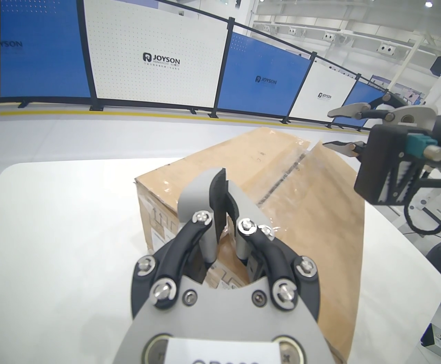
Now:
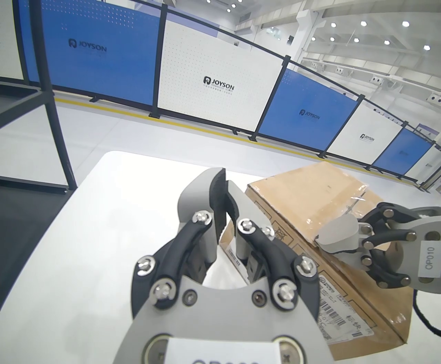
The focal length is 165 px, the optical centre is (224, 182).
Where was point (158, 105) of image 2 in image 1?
[98, 95]
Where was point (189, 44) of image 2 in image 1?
[117, 18]
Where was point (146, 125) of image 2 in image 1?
[88, 121]
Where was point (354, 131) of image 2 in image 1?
[311, 91]
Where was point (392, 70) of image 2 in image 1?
[342, 24]
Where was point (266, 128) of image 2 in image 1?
[223, 100]
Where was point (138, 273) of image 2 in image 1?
on the gripper
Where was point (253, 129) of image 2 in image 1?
[212, 105]
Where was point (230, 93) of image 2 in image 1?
[177, 68]
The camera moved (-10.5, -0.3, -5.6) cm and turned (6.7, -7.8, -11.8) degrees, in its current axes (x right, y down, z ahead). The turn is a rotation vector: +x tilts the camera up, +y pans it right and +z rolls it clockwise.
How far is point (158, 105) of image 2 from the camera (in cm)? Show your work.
Match in image 1: (98, 95)
Lens distortion: too large to triangulate
Estimated depth ~ 218.3 cm
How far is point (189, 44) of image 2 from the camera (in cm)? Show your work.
Match in image 1: (117, 18)
Lens distortion: too large to triangulate
Estimated depth ~ 179.6 cm
